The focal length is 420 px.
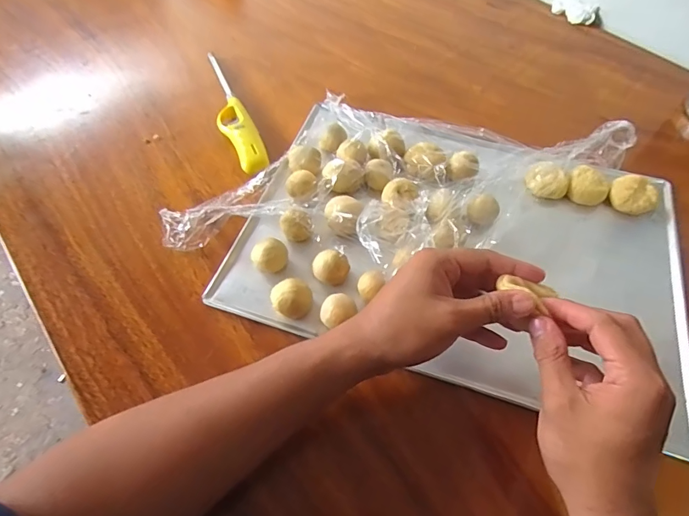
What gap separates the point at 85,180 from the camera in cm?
49.8

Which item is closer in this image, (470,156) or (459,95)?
(470,156)

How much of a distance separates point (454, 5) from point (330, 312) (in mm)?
668

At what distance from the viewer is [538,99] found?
617mm

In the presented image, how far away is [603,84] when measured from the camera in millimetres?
635

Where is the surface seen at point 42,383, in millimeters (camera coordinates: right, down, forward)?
(-845, 352, 1161)

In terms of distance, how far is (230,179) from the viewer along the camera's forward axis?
0.518m

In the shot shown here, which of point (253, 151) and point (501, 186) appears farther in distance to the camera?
point (253, 151)

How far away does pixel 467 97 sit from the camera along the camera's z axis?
61.3cm

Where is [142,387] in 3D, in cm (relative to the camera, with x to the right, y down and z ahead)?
(-17.9, 11.5, 36.9)

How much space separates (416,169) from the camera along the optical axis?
49.3 centimetres

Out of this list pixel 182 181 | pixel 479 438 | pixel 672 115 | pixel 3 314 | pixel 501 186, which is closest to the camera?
pixel 479 438

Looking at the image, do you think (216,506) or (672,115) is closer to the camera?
(216,506)

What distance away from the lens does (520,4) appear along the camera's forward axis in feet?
2.502

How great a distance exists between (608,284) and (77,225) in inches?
22.67

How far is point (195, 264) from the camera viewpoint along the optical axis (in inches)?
17.37

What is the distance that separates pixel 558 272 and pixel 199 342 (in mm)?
373

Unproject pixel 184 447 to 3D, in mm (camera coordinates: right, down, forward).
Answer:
(-106, 125, 274)

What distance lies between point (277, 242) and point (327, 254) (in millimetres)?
51

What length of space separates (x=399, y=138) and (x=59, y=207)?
0.401 m

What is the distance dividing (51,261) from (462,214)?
44.6 centimetres

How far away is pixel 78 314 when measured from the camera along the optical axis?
15.95 inches

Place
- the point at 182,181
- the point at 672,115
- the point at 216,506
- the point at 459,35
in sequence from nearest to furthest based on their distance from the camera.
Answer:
the point at 216,506 → the point at 182,181 → the point at 672,115 → the point at 459,35
